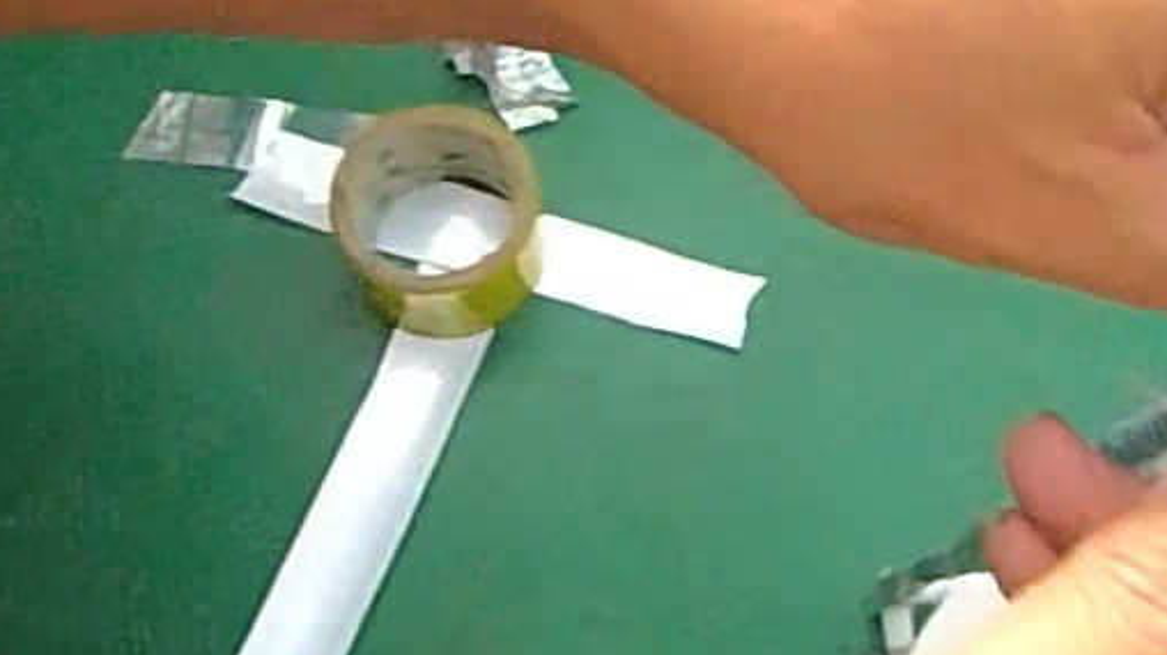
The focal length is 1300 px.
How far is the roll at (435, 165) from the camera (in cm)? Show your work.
Edge pixels: (435, 105), (435, 341)
Actual size ≈ 11.1 cm
Size in the image = 341 - 105 = 236 px
Depth = focal length * actual size / size in the image = 1300 * 11.1 / 236 = 61.1 cm
